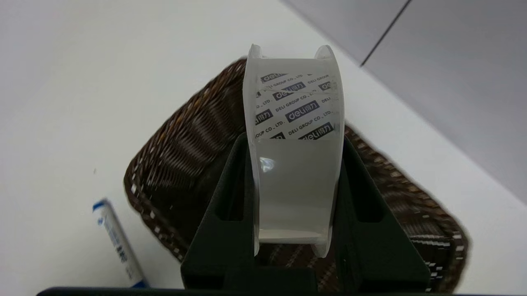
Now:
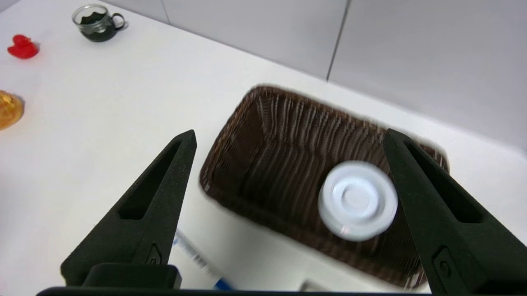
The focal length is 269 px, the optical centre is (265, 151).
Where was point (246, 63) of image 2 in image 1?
[267, 9]
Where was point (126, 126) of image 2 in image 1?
[87, 51]
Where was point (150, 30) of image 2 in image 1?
out of view
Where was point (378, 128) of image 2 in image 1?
[400, 171]
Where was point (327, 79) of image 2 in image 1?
[362, 65]
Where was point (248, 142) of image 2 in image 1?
[225, 125]
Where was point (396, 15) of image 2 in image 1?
[504, 9]
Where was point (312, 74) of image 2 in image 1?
[346, 52]
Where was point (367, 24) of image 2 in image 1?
[449, 9]
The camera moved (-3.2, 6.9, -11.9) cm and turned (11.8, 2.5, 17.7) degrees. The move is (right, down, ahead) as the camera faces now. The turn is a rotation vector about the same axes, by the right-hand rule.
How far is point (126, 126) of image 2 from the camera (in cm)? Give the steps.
In image 1: (87, 51)
Lens distortion: small
With the camera's turn undone = (87, 51) rotated by (-11.8, -2.5, -17.7) degrees = (62, 167)
Shift in x = 62 - 126 = -64 px
Pixels from centre = 62 - 265 = -203 px
Depth = (focal length * move right - pixels from centre * move ahead) / shift = (269 * (-3.2) - (-203) * (-11.9)) / (-64) = (-860.8 - 2415.7) / (-64) = -3276.5 / (-64) = 51.2 cm
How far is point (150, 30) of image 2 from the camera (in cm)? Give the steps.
In image 1: out of view, so can't triangulate
Depth ~ 64.7 cm
